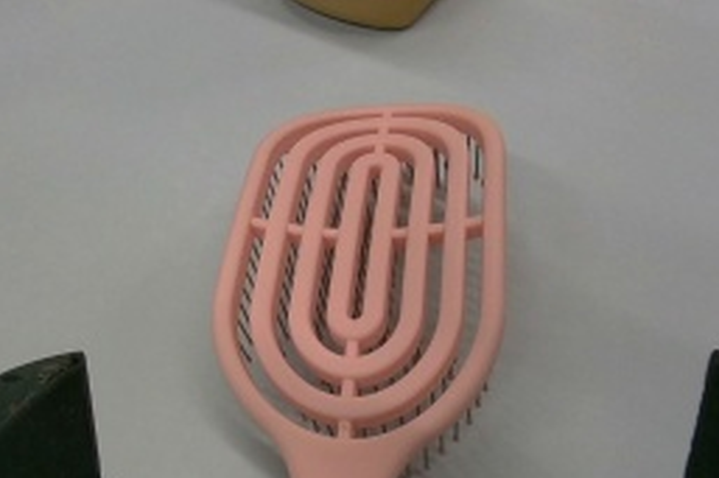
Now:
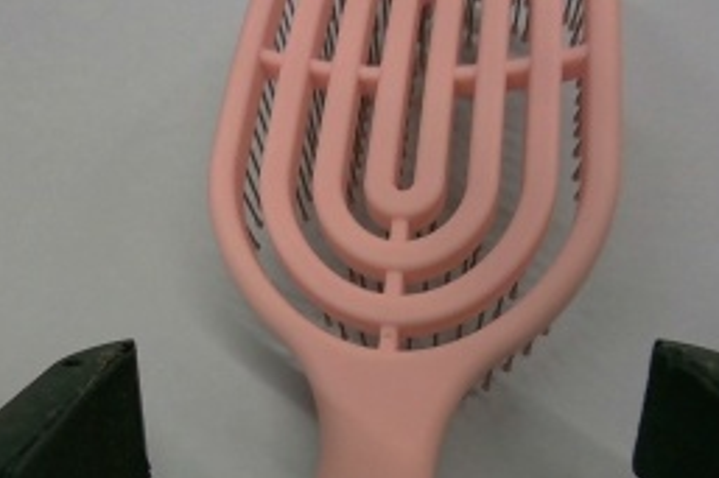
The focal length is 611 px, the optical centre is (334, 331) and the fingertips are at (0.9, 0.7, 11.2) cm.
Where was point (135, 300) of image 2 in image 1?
[150, 400]
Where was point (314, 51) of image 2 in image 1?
[290, 218]
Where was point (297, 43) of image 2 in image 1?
[278, 213]
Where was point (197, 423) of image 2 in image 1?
out of view
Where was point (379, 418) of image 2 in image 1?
out of view
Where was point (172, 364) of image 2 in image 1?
[180, 452]
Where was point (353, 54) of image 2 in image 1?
[319, 220]
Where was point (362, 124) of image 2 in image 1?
[326, 271]
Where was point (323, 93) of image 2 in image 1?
[296, 249]
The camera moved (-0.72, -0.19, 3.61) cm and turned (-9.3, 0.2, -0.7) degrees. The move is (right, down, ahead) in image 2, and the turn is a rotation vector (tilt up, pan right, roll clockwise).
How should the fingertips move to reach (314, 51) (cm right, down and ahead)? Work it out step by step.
Match in image 1: (290, 218)
Lens distortion: small
With the camera's turn undone = (290, 218) rotated by (9.3, -0.2, 0.7) degrees = (288, 111)
Parallax in y = 111 − 51 = 60 px
Pixels from centre = 111 − 331 = -220 px
Depth = (focal length × move down − pixels from centre × move ahead) / parallax = (611 × (-0.19) − (-220) × 3.61) / 60 = (-116.09 − (-794.2)) / 60 = 678.11 / 60 = 11.3 cm
Right of the camera = (x − centre x) × depth / focal length = (314 − 334) × 11.3 / 611 = -0.4 cm
Down from the camera = (y − centre y) × depth / focal length = (51 − 331) × 11.3 / 611 = -5.2 cm
Offset = (right, down, depth) − fingertips = (-0.4, -5.2, 11.3) − (0.9, 0.7, 11.2) = (-1.3, -5.9, 0.1) cm
Between the fingers? no
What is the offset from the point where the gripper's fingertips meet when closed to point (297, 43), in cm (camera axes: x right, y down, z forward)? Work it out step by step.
Match in image 1: (278, 213)
Lens distortion: small
With the camera's turn undone = (278, 213) rotated by (9.3, -0.2, 0.7) degrees = (275, 105)
Parallax in y = 105 − 43 = 62 px
Pixels from centre = 105 − 331 = -226 px
Depth = (focal length × move down − pixels from centre × move ahead) / parallax = (611 × (-0.19) − (-226) × 3.61) / 62 = (-116.09 − (-815.86)) / 62 = 699.77 / 62 = 11.3 cm
Right of the camera = (x − centre x) × depth / focal length = (297 − 334) × 11.3 / 611 = -0.7 cm
Down from the camera = (y − centre y) × depth / focal length = (43 − 331) × 11.3 / 611 = -5.3 cm
Offset = (right, down, depth) − fingertips = (-0.7, -5.3, 11.3) − (0.9, 0.7, 11.2) = (-1.6, -6.0, 0.1) cm
Between the fingers? no
